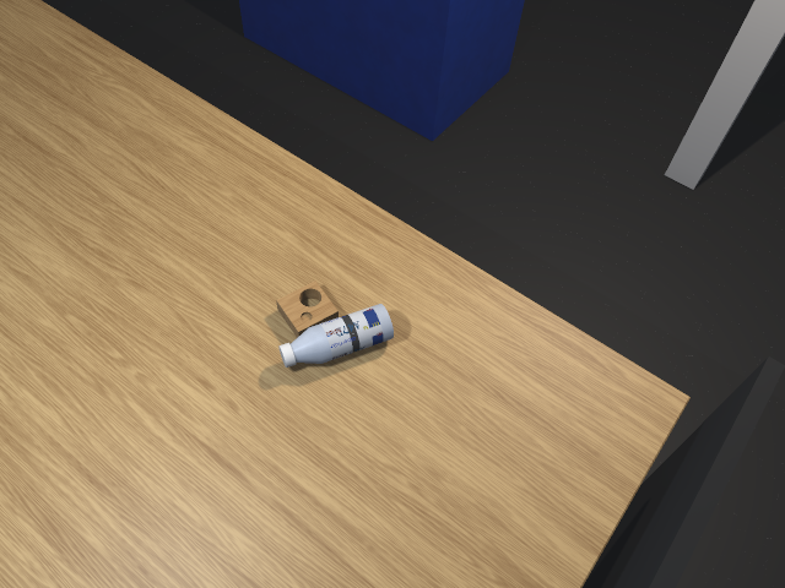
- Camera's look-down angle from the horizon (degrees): 55 deg
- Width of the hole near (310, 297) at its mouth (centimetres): 3.0 centimetres
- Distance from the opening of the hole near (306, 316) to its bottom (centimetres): 0.5 centimetres
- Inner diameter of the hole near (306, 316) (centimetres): 1.6 centimetres
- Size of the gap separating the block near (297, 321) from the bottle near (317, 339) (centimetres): 0.6 centimetres
